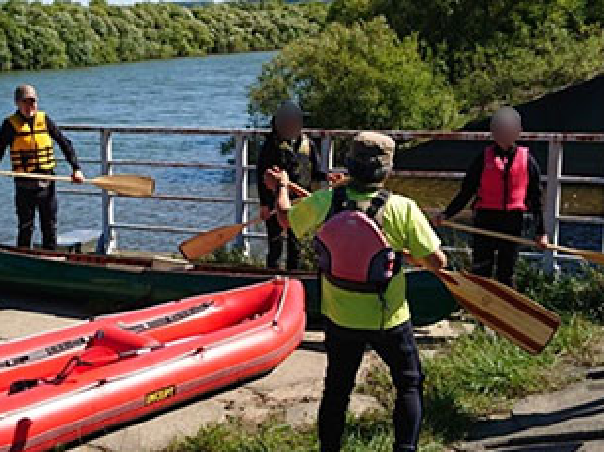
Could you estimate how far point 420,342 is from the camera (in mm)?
6966

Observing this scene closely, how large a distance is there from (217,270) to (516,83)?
19.4 meters

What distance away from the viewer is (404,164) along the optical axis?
22.9 m

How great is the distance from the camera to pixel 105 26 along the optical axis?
55.8m

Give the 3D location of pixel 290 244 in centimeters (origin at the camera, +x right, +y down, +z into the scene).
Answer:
(-10, 15, 800)

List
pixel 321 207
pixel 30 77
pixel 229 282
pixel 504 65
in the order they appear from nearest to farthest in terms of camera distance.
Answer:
pixel 321 207 → pixel 229 282 → pixel 504 65 → pixel 30 77

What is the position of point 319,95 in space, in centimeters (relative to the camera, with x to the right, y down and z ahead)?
(38, -297, 2331)

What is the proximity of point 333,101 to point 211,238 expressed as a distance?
16677 millimetres

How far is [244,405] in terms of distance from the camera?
5794 mm

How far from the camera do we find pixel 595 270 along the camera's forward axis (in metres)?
7.49

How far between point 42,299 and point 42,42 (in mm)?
43577

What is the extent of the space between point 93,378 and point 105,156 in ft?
14.9

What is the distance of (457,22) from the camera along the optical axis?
29007 millimetres

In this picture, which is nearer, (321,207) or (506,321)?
(321,207)

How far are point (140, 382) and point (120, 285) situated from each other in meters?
2.50

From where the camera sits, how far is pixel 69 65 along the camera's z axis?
51.1 metres

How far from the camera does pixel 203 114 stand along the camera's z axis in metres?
30.9

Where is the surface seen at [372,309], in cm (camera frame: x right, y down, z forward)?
(29, 35, 432)

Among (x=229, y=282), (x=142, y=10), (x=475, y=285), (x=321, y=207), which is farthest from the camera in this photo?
(x=142, y=10)

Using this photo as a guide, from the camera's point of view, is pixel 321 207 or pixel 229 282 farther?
pixel 229 282

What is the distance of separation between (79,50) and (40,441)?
161 ft

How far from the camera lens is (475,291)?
5.17 metres
